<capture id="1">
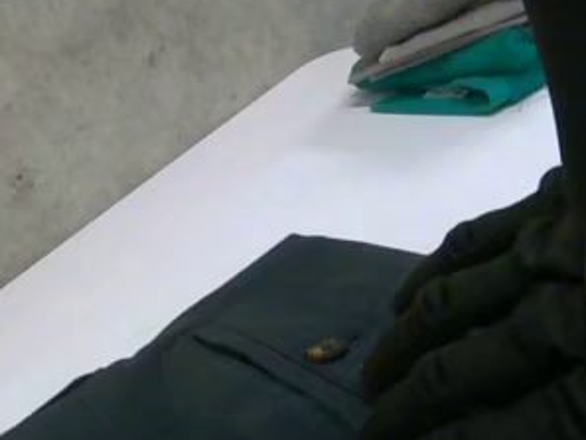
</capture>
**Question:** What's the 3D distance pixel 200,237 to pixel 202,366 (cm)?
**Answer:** 30.8 cm.

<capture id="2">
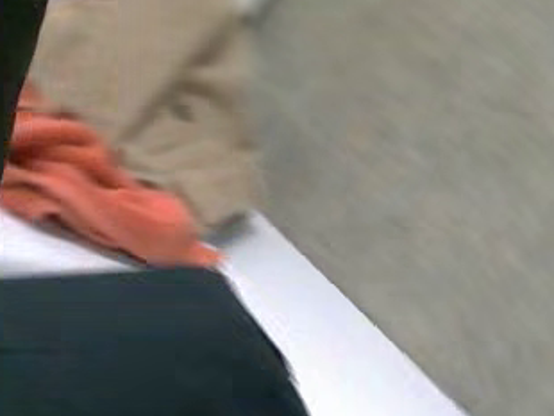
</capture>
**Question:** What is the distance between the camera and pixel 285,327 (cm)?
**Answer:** 58.1 cm.

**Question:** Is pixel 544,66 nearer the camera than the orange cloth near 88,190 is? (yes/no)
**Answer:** No.

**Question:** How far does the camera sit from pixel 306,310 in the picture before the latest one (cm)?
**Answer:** 32.5 cm.

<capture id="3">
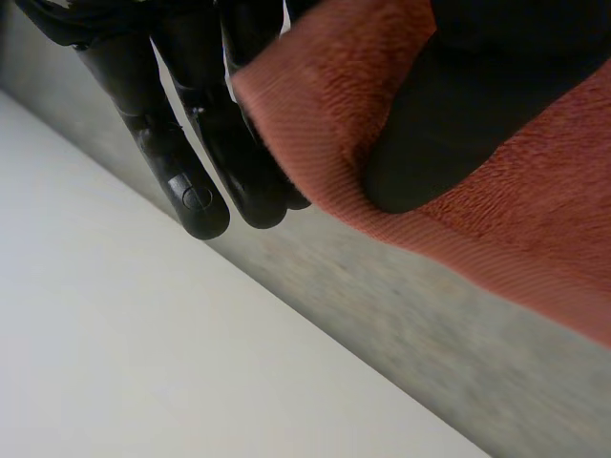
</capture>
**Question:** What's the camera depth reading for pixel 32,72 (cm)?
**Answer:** 100.8 cm.

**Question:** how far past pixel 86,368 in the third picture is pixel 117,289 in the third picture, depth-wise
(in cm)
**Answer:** 12.2 cm.

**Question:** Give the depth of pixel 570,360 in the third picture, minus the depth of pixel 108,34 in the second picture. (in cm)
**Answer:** -16.3 cm.

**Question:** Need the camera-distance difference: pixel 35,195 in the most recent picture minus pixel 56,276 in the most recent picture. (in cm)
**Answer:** 15.2 cm.

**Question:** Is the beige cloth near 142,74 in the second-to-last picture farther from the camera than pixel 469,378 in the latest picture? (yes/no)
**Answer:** Yes.

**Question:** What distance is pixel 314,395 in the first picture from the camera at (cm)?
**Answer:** 27.0 cm.

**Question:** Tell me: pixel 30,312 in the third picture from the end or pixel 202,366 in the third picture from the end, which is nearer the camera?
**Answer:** Pixel 202,366 in the third picture from the end.

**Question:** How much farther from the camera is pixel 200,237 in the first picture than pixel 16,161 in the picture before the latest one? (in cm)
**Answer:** 10.3 cm.

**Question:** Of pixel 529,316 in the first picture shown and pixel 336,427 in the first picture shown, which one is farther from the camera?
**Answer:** Pixel 336,427 in the first picture shown.

